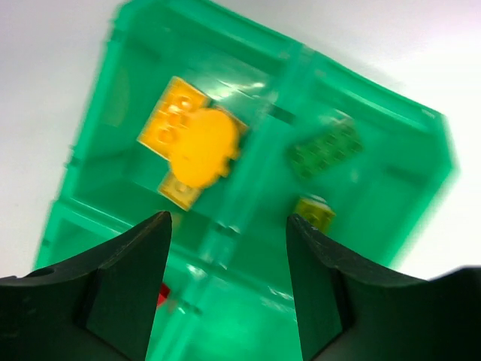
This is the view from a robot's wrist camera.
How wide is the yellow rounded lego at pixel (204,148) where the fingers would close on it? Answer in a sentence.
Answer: The yellow rounded lego at pixel (204,148) is approximately 4.0 cm in width.
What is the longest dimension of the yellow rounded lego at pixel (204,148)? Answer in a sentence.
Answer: The span of the yellow rounded lego at pixel (204,148) along its longest direction is 6.2 cm.
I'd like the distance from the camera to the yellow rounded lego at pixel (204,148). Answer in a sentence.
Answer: The estimated depth of the yellow rounded lego at pixel (204,148) from the camera is 22.2 cm.
